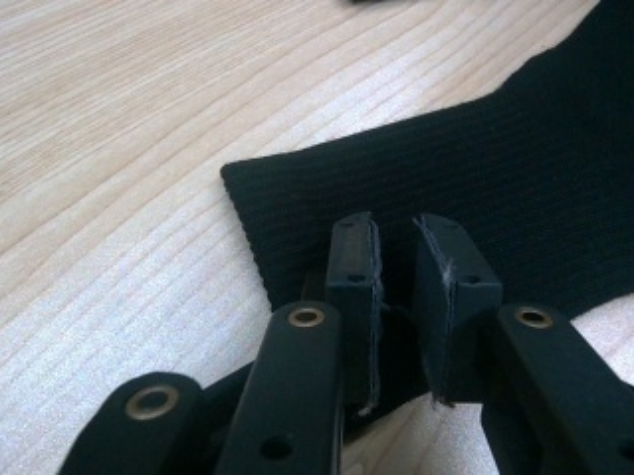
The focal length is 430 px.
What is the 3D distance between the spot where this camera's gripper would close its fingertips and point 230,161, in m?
0.058

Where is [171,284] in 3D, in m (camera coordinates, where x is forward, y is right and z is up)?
(0.116, -0.038, -0.012)

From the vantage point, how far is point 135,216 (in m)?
0.125

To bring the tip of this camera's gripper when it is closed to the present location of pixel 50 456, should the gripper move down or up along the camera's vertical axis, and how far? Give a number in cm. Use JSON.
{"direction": "down", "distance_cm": 4.1}

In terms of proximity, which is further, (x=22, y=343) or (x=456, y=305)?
(x=22, y=343)

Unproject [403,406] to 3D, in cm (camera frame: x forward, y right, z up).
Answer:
(9.5, 2.0, -3.8)

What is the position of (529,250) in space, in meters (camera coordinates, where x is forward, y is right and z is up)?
(0.099, 0.051, -0.003)

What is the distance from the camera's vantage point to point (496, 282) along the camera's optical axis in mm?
69

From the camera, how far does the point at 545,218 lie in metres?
0.103

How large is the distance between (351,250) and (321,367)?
2.9 centimetres

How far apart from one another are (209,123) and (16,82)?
0.216 ft

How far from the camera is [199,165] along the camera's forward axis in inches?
5.19

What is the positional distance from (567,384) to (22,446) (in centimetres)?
11.2

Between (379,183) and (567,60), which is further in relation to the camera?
(567,60)

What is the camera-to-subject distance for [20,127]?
0.458 feet

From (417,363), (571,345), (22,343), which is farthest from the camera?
(22,343)

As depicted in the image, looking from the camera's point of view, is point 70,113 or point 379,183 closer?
point 379,183

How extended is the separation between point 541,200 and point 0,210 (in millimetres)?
147

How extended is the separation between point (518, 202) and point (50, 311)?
0.122m

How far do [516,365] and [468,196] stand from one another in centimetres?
5.8

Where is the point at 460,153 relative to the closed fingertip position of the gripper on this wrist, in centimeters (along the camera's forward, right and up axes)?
(0.3, 2.0, 3.1)

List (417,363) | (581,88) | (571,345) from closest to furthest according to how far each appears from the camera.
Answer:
(571,345) < (417,363) < (581,88)

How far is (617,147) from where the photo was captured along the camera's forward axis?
11.6cm

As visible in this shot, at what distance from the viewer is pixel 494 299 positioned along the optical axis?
6.9 centimetres

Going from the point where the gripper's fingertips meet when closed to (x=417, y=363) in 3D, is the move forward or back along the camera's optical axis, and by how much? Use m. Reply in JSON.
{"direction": "back", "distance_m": 0.022}

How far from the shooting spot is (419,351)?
0.089 metres

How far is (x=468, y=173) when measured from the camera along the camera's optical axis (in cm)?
11.2
